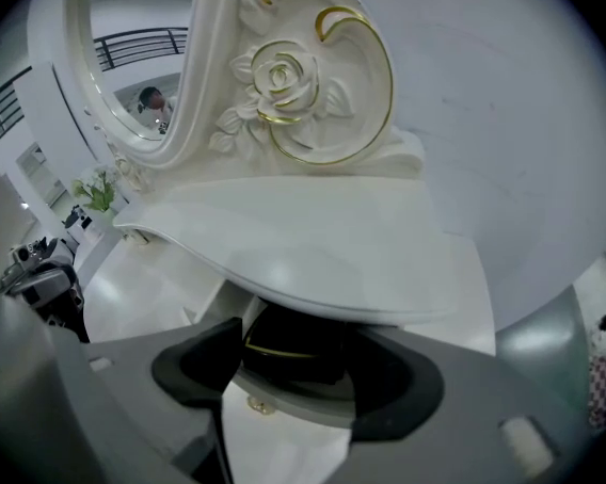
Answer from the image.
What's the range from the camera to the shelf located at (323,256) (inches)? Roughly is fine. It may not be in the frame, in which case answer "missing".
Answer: 4
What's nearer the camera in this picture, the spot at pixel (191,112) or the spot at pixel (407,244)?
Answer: spot at pixel (407,244)
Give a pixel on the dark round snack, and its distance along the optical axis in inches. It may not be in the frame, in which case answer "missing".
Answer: missing
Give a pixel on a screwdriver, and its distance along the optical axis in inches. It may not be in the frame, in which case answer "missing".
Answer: missing
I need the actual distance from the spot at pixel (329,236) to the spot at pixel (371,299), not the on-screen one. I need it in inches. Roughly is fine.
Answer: 2
